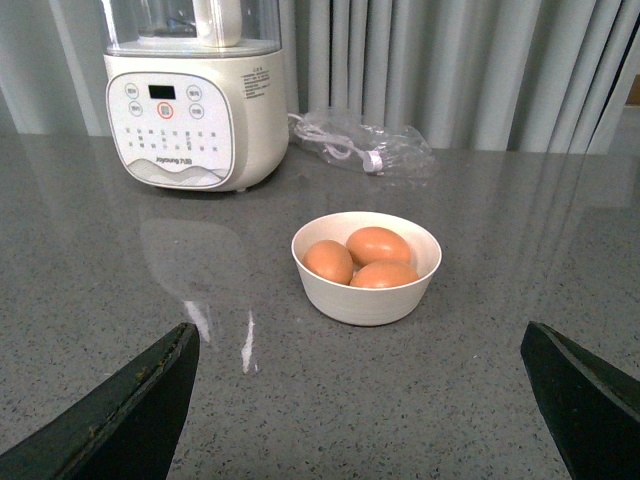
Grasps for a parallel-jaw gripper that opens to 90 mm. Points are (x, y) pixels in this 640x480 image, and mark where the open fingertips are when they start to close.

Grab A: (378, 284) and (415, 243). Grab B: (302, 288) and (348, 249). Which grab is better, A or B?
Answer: A

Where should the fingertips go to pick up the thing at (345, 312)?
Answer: [[290, 257], [367, 278]]

